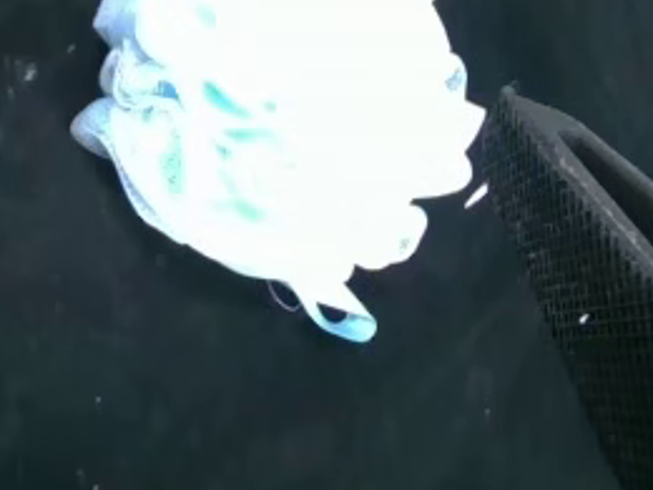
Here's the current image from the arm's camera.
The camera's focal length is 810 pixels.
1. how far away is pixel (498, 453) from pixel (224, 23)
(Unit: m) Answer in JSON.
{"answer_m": 0.246}
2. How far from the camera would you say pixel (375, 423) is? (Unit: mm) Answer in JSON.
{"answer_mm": 363}
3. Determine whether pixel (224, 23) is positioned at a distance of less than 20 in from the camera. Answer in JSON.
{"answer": true}
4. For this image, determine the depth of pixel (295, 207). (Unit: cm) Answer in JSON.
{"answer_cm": 26.9}
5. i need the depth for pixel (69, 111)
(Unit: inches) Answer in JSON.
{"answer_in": 11.8}
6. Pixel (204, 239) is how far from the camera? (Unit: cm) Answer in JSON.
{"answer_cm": 27.3}
